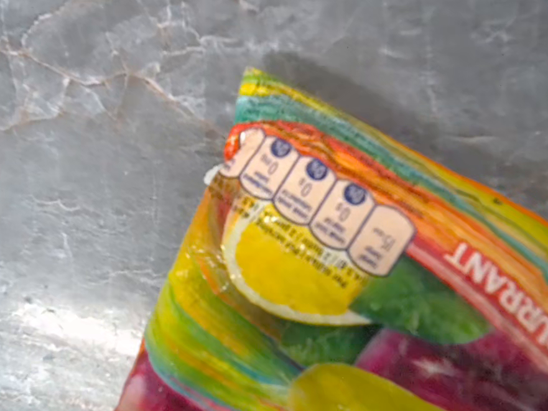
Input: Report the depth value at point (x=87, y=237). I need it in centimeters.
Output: In camera coordinates, point (x=87, y=237) has a depth of 10.8 cm.
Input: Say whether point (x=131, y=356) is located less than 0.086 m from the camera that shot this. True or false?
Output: False.
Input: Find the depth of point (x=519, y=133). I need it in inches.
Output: Point (x=519, y=133) lies at roughly 4.2 in from the camera.
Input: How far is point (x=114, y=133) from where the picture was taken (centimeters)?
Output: From where the picture was taken, point (x=114, y=133) is about 10.7 cm away.
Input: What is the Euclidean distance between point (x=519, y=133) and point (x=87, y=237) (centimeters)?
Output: Straight-line distance, point (x=519, y=133) to point (x=87, y=237): 10.8 cm.
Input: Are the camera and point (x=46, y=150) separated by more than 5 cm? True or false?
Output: True.
